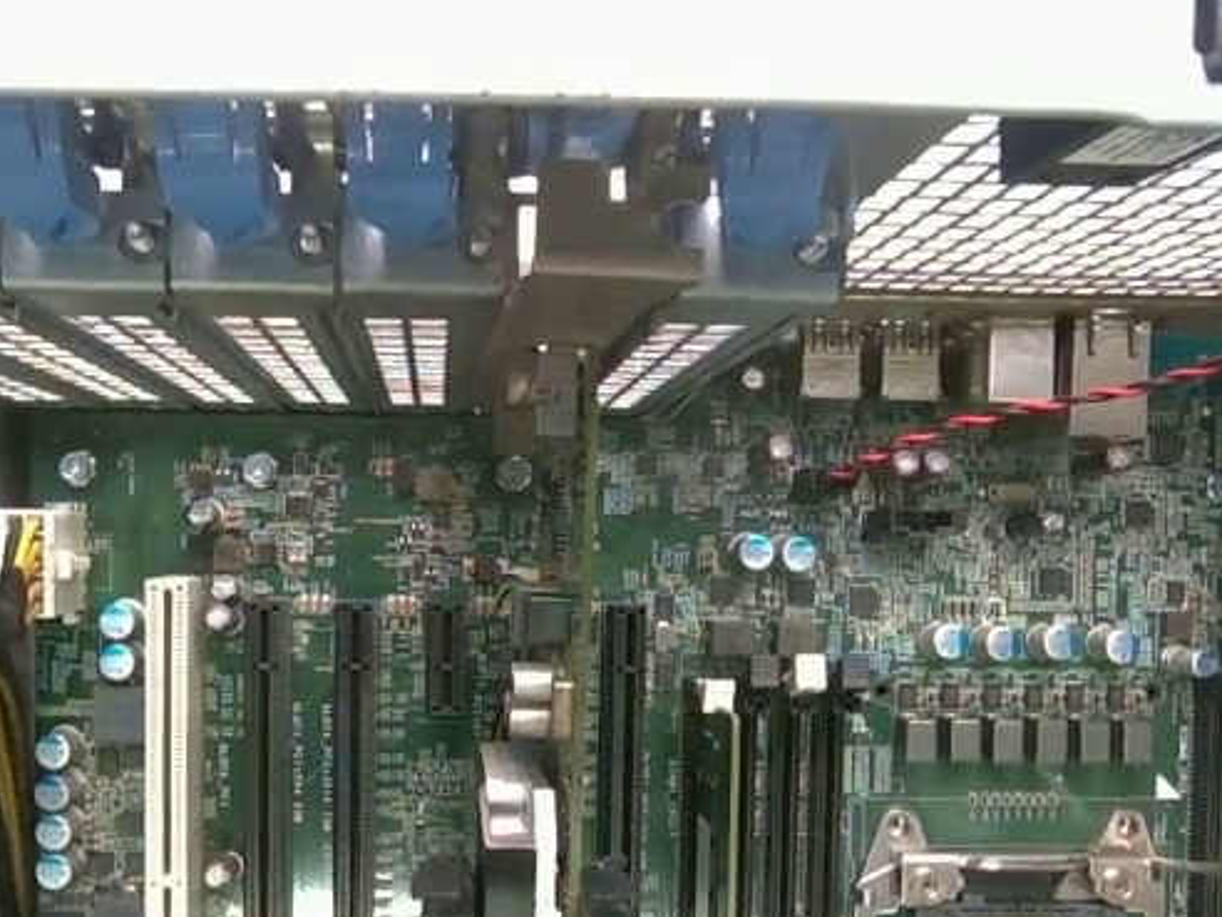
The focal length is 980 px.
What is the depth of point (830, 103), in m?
0.08
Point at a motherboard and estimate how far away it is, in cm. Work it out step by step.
Position in the image: (887, 714)
Edges: (37, 656), (1196, 737)
Span in pixels = sqrt((1196 - 37)**2 + (737 - 656)**2) = 1162 px
Physical span ~ 27.7 cm
Depth = focal length * physical span / span in pixels = 980 * 27.7 / 1162 = 23.4 cm
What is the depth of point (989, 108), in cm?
7.9
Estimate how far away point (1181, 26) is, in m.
0.08
